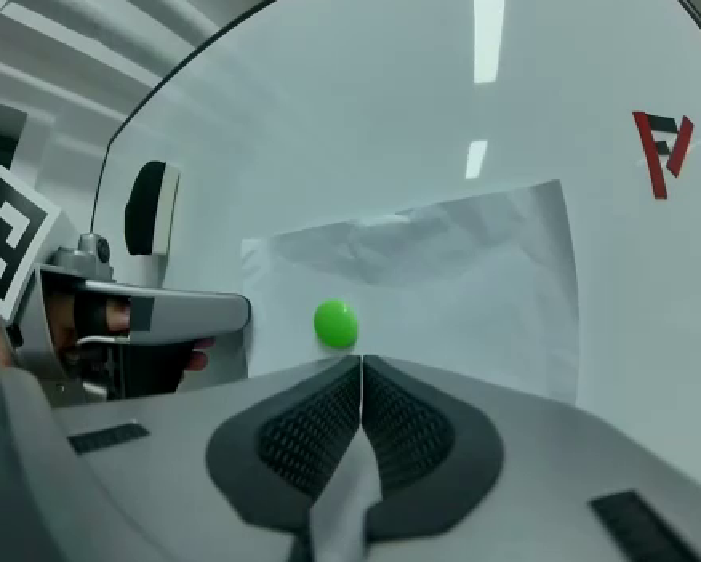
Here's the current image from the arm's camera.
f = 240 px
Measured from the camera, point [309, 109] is 16 cm away.
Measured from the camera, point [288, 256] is 17 cm away.
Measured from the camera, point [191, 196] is 23 cm away.
